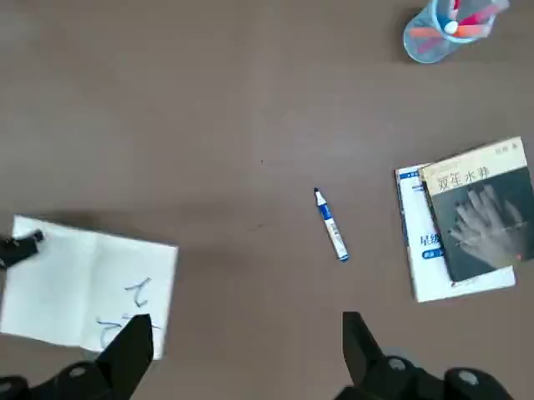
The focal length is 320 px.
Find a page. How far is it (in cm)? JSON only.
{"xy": [47, 287], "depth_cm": 57.0}
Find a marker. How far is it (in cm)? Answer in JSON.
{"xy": [332, 229], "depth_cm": 55.9}
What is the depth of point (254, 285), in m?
0.578
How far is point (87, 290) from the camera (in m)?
0.570
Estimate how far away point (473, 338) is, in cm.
58.2
